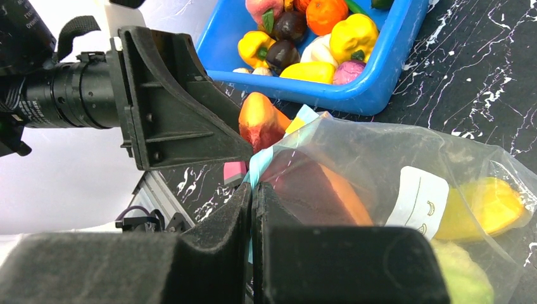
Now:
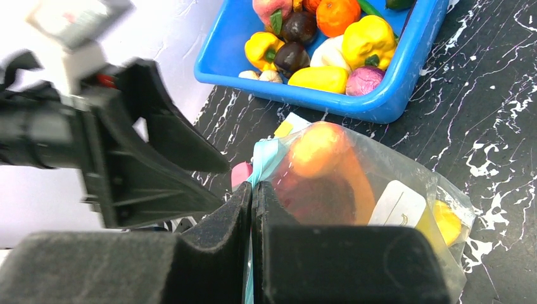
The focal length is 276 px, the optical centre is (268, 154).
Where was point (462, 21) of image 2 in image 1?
[441, 19]
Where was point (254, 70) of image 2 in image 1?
[247, 68]
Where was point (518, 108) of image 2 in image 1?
[491, 98]
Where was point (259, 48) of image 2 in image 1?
[252, 46]
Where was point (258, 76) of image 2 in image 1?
[250, 73]
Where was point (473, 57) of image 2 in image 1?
[451, 52]
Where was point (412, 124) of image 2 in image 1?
[395, 115]
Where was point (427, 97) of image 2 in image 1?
[410, 90]
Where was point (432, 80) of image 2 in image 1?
[414, 74]
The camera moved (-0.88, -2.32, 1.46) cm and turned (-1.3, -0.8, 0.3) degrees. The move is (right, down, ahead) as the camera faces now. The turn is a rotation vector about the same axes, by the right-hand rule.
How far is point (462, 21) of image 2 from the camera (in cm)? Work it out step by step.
Match in image 1: (441, 19)
Lens distortion: small
With the camera's turn undone = (441, 19) rotated by (1.3, 0.8, -0.3) degrees = (448, 9)
Disparity in x = 448 - 462 = -14 px
Pixels from centre = 448 - 268 = 180 px
Depth = (focal length · move right - pixels from centre · move ahead) / disparity = (276 · (-0.88) - 180 · 1.46) / (-14) = (-242.88 - 262.8) / (-14) = -505.68 / (-14) = 36.1 cm
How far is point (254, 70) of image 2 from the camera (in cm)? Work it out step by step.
Match in image 1: (247, 68)
Lens distortion: small
With the camera's turn undone = (247, 68) rotated by (1.3, 0.8, -0.3) degrees = (250, 61)
Disparity in y = 61 - 70 = -9 px, too small to triangulate
Estimated depth ≈ 57.6 cm
